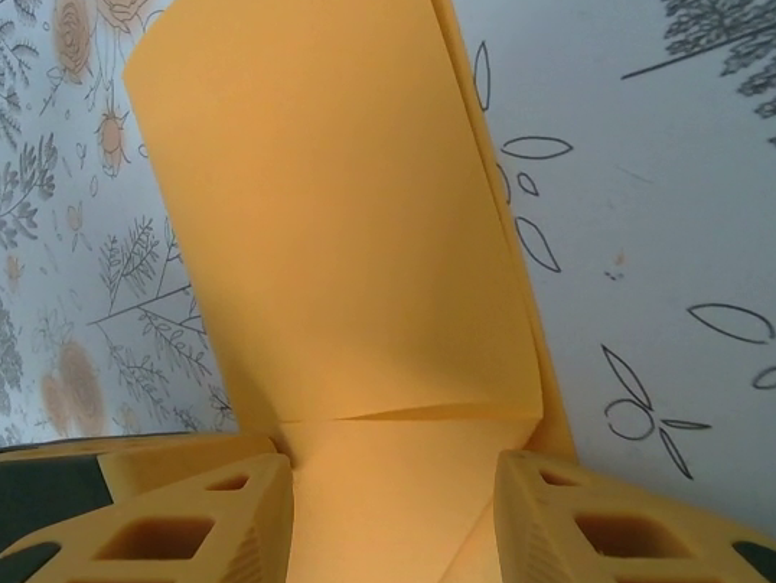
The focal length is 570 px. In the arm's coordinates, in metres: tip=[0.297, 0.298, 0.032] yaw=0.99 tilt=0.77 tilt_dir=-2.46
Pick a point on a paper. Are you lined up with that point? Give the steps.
Paper: pixel (318, 142)
Spot straight below the gripper: (456, 441)
Gap right in the picture ≈ -0.034 m
Gap up in the picture ≈ 0.054 m
Picture right, in the arm's axes = (cos(yaw), sin(yaw)) = (cos(0.99), sin(0.99)) = (0.549, 0.836)
Picture up, in the arm's axes = (-sin(yaw), cos(yaw)) = (-0.836, 0.549)
Move = gap right × picture right + gap up × picture up = -0.034 × (0.549, 0.836) + 0.054 × (-0.836, 0.549) = (-0.064, 0.001) m
Target = tip + move = (0.297, 0.298) + (-0.064, 0.001) = (0.233, 0.299) m
Distance to move = √((-0.064)² + 0.001²) = 0.064 m
Lined up (within 0.02 m)? 0.064 ≥ 0.02, so no
